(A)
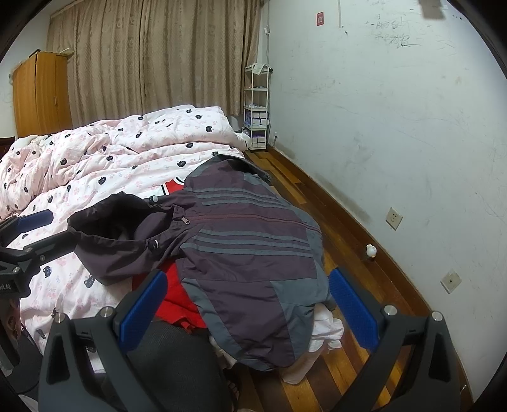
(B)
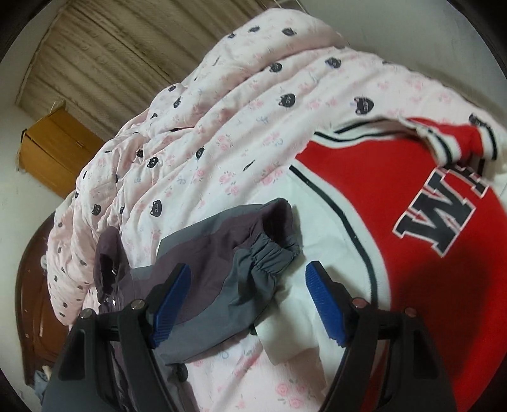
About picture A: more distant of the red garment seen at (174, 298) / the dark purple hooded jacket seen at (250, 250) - the dark purple hooded jacket
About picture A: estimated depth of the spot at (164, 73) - 1607 millimeters
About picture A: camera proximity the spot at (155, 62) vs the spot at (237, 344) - the spot at (237, 344)
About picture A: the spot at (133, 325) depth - 65 millimeters
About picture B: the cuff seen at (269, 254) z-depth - 144 millimeters
